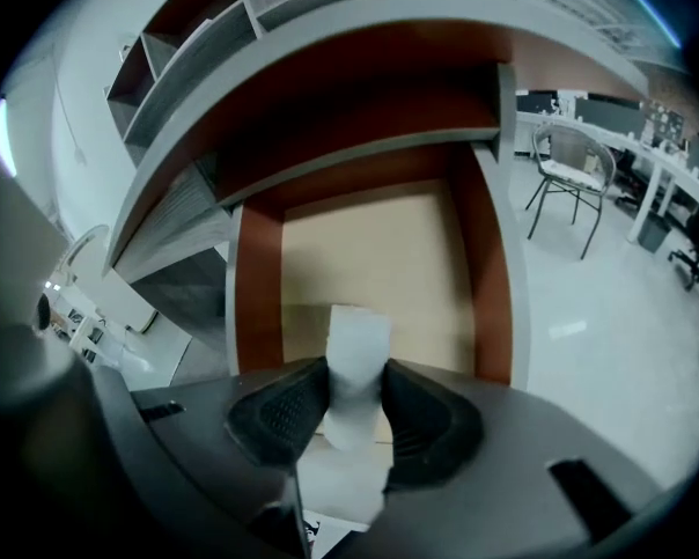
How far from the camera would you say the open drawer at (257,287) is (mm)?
About 135 millimetres.
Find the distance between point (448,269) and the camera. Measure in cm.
It's roughly 12.3 centimetres from the lens.
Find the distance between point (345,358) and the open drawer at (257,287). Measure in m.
Approximately 0.094 metres.
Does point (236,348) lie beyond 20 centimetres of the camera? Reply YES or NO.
NO
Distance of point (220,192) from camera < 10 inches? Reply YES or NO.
YES
